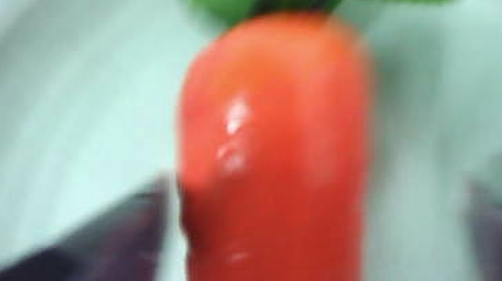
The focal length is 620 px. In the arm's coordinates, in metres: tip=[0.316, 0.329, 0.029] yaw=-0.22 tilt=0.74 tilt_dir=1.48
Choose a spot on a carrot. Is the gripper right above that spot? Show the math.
Carrot: at (270, 198)
Where the gripper would land: (319, 190)
Error right in the picture ~ -0.007 m
Error up in the picture ~ -0.006 m
Picture right, in the arm's axes = (cos(yaw), sin(yaw)) = (cos(-0.22), sin(-0.22)) = (0.976, -0.218)
Picture up, in the arm's axes = (-sin(yaw), cos(yaw)) = (0.218, 0.976)
Move = error right * picture right + error up * picture up = -0.007 * (0.976, -0.218) + (-0.006) * (0.218, 0.976) = (-0.008, -0.004) m
Goal = tip + move = (0.316, 0.329) + (-0.008, -0.004) = (0.308, 0.325) m
Distance to move = sqrt((-0.008)**2 + (-0.004)**2) = 0.009 m
Lined up (within 0.02 m)? 0.009 < 0.02, so yes
